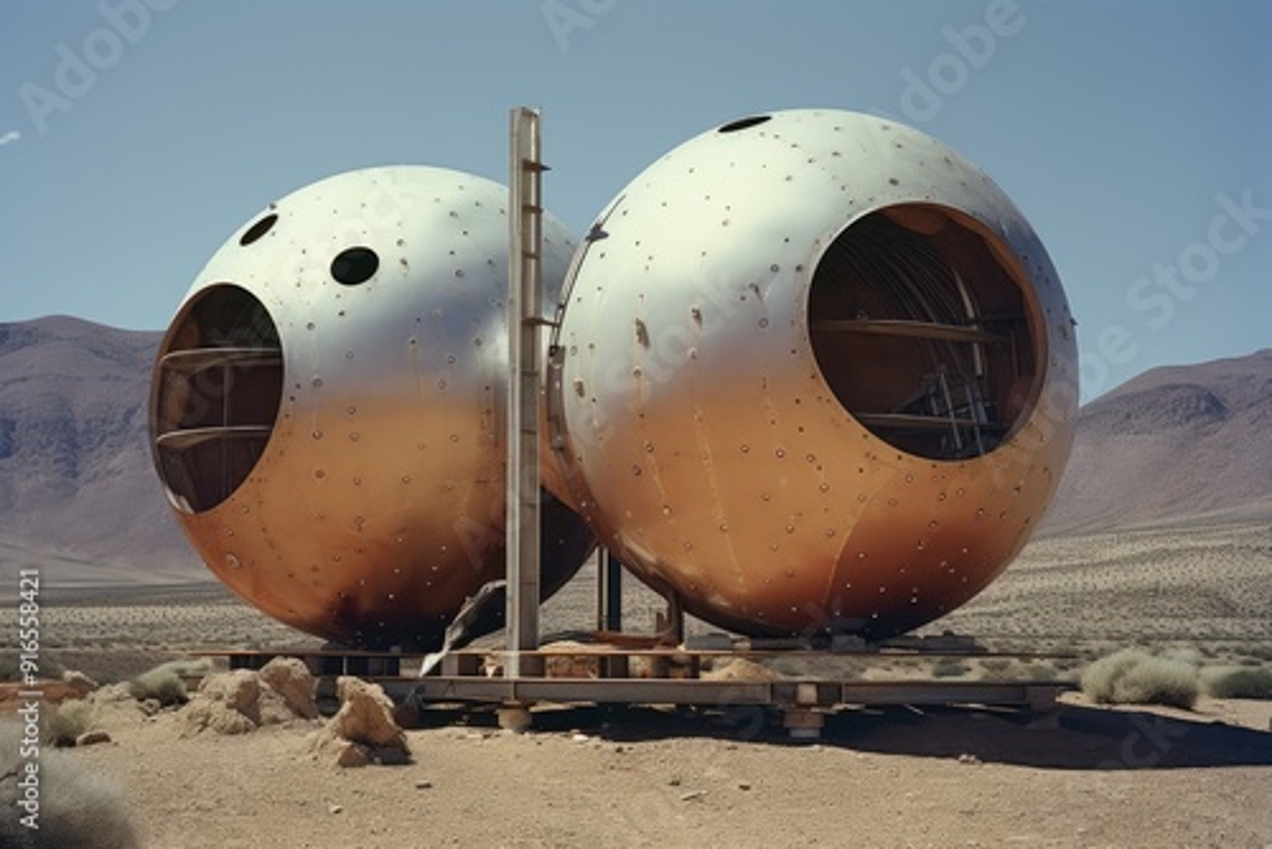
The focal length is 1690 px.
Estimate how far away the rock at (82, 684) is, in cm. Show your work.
Edges: (64, 684), (98, 684)
True span ≈ 33.2 cm
Span in pixels = 98 - 64 = 34 px
Depth = focal length · true span / span in pixels = 1690 · 33.2 / 34 = 1650.2 cm
